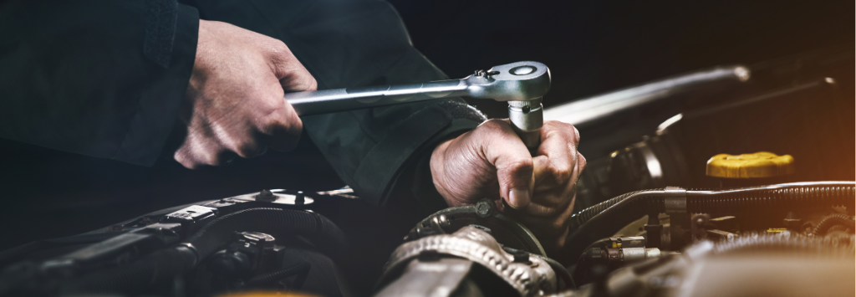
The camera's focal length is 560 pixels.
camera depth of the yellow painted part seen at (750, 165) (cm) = 44.2
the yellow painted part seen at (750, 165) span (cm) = 6.8
